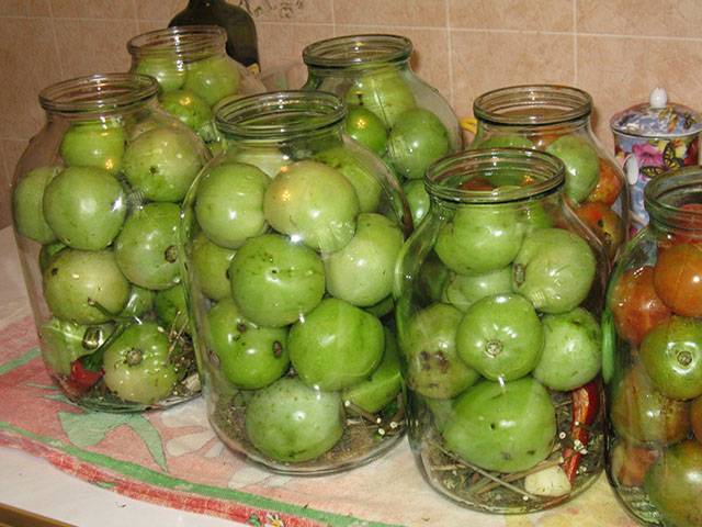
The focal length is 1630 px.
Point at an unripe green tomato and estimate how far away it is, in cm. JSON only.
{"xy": [294, 421], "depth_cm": 106.7}
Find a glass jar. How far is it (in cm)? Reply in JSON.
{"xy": [297, 286], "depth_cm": 104.2}
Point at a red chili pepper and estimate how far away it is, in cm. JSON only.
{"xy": [580, 425], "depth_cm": 103.6}
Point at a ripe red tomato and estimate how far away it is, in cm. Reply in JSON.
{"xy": [636, 304], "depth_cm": 97.0}
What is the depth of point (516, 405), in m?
1.00
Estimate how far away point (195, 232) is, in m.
1.11
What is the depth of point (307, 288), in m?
1.04
